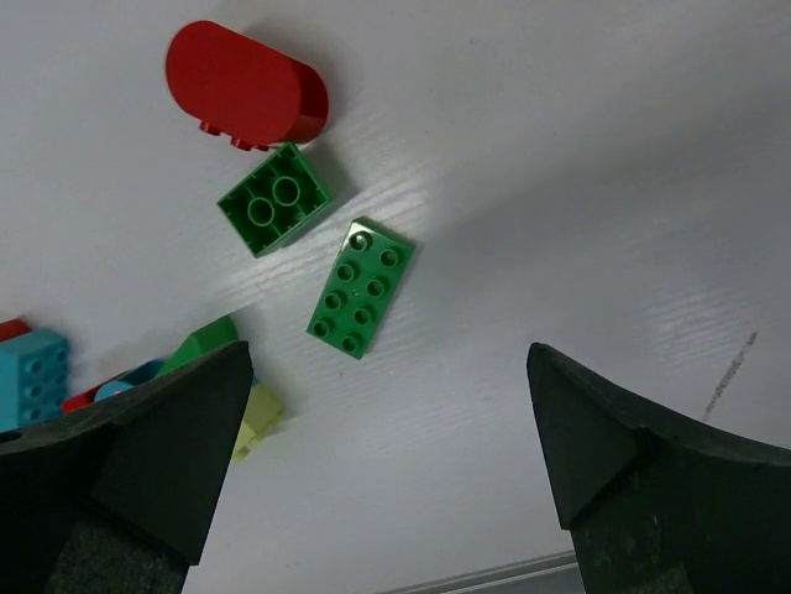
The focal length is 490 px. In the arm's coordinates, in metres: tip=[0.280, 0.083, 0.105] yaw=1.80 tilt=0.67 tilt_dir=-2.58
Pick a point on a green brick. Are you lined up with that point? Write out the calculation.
Green brick: pixel (375, 256)
Going straight down, the gripper lands at: (442, 290)
Gap right in the image ≈ -0.030 m
Gap up in the image ≈ 0.016 m
Image right, in the arm's axes = (cos(yaw), sin(yaw)) = (cos(1.80), sin(1.80)) = (-0.227, 0.974)
Image up, in the arm's axes = (-sin(yaw), cos(yaw)) = (-0.974, -0.227)
Move = gap right * image right + gap up * image up = -0.030 * (-0.227, 0.974) + 0.016 * (-0.974, -0.227) = (-0.009, -0.033) m
Goal = tip + move = (0.280, 0.083) + (-0.009, -0.033) = (0.271, 0.050) m
Distance to move = sqrt((-0.009)^2 + (-0.033)^2) = 0.034 m
Lined up (within 0.02 m)? 0.034 >= 0.02, so no
